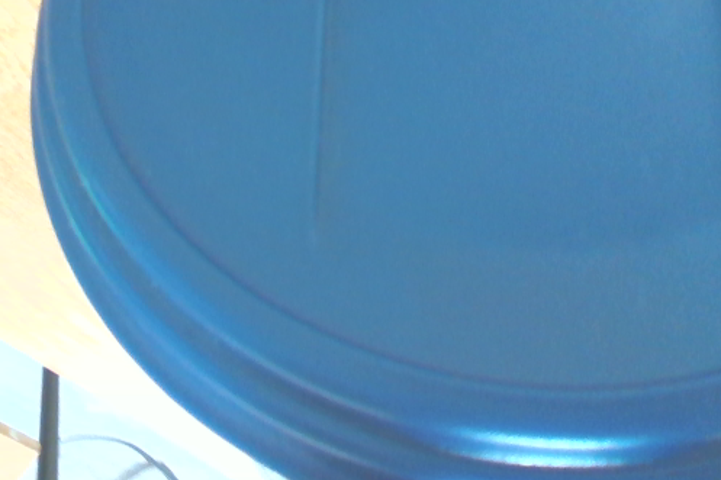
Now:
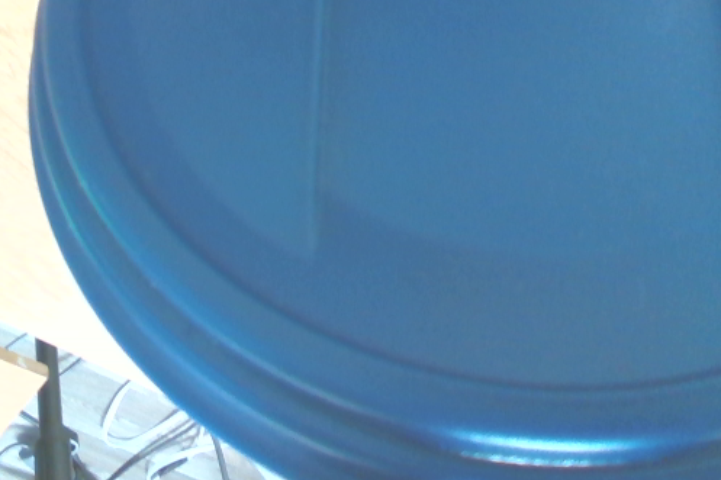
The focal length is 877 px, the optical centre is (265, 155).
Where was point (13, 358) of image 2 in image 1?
[6, 431]
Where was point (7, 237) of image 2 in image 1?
out of view
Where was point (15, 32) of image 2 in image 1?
[3, 33]
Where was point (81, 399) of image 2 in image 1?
out of view
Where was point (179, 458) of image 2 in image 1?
out of view
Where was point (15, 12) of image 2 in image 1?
[3, 13]
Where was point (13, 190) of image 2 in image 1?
out of view
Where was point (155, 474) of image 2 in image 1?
out of view
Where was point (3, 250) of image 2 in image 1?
out of view
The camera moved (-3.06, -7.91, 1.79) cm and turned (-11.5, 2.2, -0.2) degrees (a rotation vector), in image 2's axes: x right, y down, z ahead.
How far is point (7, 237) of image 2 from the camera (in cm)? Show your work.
Match in image 1: out of view, so can't triangulate
Estimated depth ≈ 38.0 cm
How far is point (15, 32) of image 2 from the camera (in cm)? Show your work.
Match in image 1: (3, 33)
Lens distortion: small
With the camera's turn undone = (3, 33) rotated by (11.5, -2.2, 0.2) degrees = (-48, -158)
Parallax in y = -158 - 32 = -190 px
Pixels from centre = -158 - 155 = -313 px
Depth = (focal length × move down - pixels from centre × move ahead) / parallax = (877 × (-7.91) - (-313) × 1.79) / (-190) = (-6937.07 - (-560.27)) / (-190) = -6376.8 / (-190) = 33.6 cm
